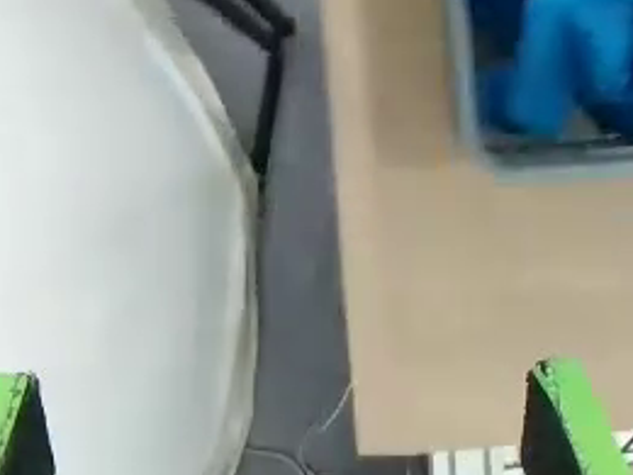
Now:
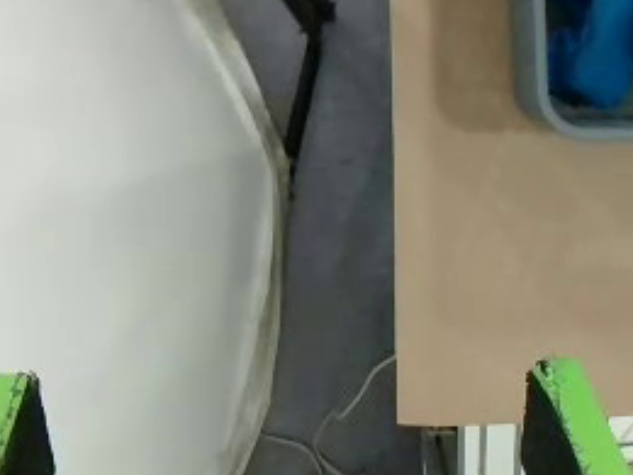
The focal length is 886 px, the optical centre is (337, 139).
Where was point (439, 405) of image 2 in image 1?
[402, 434]
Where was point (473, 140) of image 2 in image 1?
[413, 174]
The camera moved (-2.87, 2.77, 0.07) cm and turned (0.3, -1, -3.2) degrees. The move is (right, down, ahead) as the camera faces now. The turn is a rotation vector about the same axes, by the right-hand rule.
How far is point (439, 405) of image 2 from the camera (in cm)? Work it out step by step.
Match in image 1: (402, 434)
Lens distortion: too large to triangulate
Estimated depth ≈ 55.3 cm
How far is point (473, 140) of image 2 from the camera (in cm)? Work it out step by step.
Match in image 1: (413, 174)
Lens distortion: small
With the camera's turn undone = (413, 174) rotated by (-0.3, 1, 3.2) degrees = (426, 183)
Shift in x = 426 − 473 = -47 px
Pixels from centre = 426 − 337 = 89 px
Depth = (focal length × move right − pixels from centre × move ahead) ÷ shift = (886 × (-2.87) − 89 × 0.07) ÷ (-47) = (-2542.82 − 6.23) ÷ (-47) = -2549.05 ÷ (-47) = 54.2 cm
